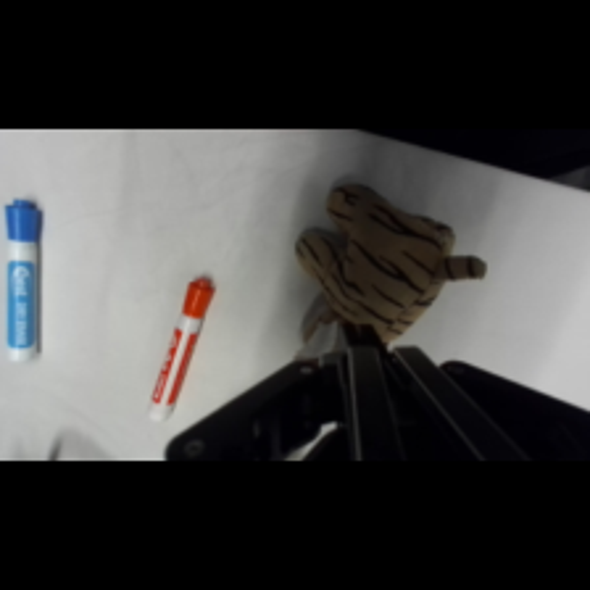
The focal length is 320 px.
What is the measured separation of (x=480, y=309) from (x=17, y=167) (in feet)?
1.185

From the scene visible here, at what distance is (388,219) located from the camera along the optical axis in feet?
0.636

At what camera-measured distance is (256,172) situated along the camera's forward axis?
0.749 ft

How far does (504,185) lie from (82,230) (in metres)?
0.310

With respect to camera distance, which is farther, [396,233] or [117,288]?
[117,288]

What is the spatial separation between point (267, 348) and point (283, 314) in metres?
0.032

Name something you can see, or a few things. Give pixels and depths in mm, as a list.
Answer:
- tiger [377,264]: 193 mm
- red marker [180,346]: 241 mm
- blue marker [22,277]: 236 mm

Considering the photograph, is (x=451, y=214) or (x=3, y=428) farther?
(x=3, y=428)

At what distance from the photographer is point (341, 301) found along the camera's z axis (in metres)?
0.206

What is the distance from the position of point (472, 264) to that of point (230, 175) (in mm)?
170

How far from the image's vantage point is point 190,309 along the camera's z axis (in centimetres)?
23.5

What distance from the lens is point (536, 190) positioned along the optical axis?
0.227 metres

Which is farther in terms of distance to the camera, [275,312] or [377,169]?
[275,312]

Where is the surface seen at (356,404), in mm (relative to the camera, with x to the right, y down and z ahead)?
(16, 28, 85)

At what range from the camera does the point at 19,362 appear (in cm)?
26.5

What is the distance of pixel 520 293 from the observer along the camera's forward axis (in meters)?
0.243

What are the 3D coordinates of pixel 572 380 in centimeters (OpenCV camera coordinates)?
(22.3, 6.6, 25.7)

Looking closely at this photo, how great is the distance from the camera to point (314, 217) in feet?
0.768
